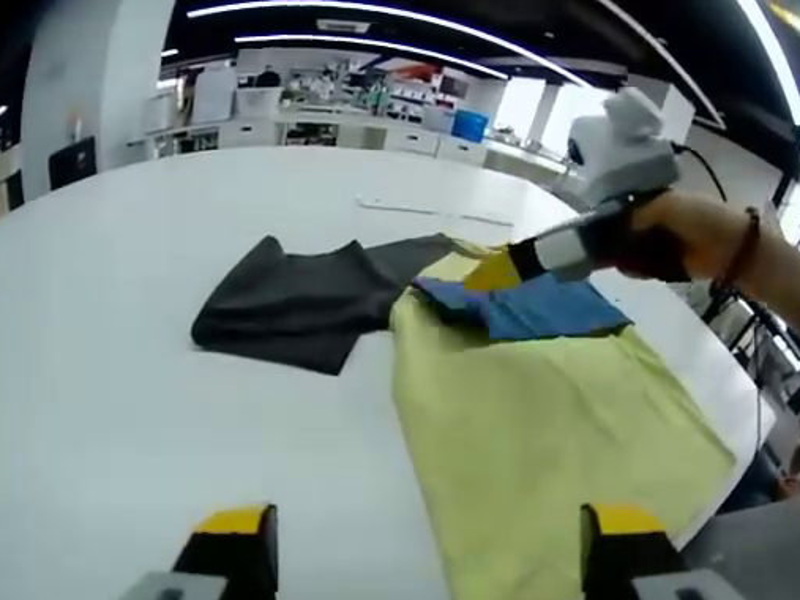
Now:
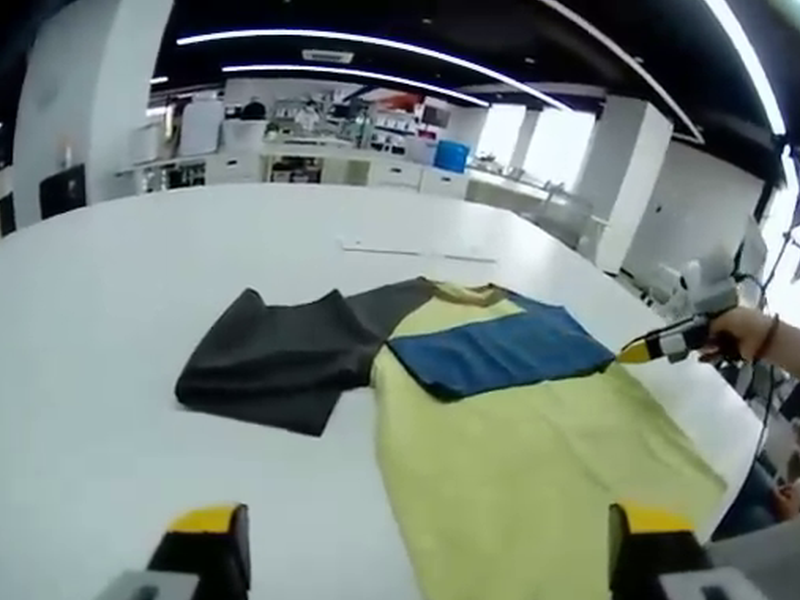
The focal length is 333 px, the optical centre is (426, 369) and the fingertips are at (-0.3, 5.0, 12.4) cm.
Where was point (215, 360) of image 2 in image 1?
[233, 302]
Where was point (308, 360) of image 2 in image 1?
[327, 304]
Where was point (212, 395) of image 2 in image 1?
[229, 336]
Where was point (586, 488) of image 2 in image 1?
[599, 445]
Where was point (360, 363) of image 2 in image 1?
[379, 309]
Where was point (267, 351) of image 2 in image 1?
[286, 295]
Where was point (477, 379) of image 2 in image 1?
[495, 329]
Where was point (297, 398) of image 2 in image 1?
[315, 339]
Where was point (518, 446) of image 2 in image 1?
[534, 396]
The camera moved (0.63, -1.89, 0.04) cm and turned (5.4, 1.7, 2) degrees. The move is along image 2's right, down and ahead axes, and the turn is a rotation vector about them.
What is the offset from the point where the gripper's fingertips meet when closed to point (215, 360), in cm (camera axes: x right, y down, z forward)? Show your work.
Same point in image 1: (233, 302)
Lens distortion: too large to triangulate
Depth ≈ 23.2 cm
Right of the camera ≈ -17.2 cm
Down from the camera ≈ -0.7 cm
Offset = (right, down, depth) - fingertips = (-17.2, -0.7, 23.2) - (-0.3, 5.0, 12.4) = (-16.9, -5.7, 10.8) cm
Between the fingers? no
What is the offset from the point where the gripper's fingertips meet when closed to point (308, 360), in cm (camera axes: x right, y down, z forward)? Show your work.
Same point in image 1: (327, 304)
Lens distortion: too large to triangulate
Depth ≈ 27.1 cm
Right of the camera ≈ -10.0 cm
Down from the camera ≈ -0.8 cm
Offset = (right, down, depth) - fingertips = (-10.0, -0.8, 27.1) - (-0.3, 5.0, 12.4) = (-9.7, -5.8, 14.7) cm
Between the fingers? no
